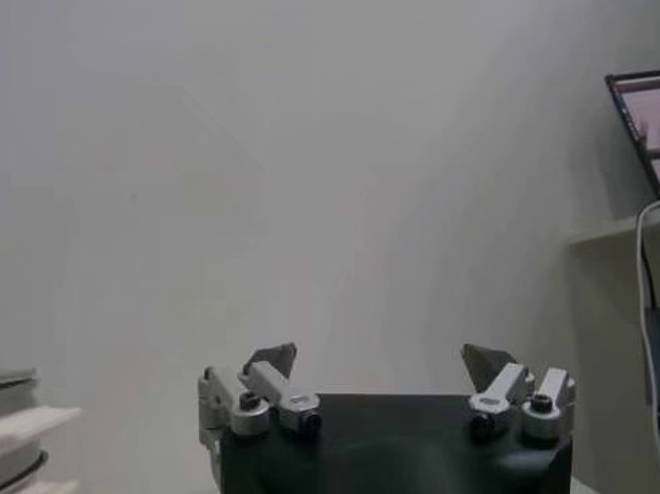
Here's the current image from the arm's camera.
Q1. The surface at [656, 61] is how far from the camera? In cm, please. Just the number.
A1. 82.7

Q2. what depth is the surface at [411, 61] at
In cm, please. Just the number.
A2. 78.7

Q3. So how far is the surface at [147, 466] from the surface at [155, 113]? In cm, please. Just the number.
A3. 55.0

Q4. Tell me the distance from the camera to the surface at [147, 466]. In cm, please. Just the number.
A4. 66.5

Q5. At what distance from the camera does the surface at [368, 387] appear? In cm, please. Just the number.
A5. 69.9

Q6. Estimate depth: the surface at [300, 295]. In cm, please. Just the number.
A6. 71.3

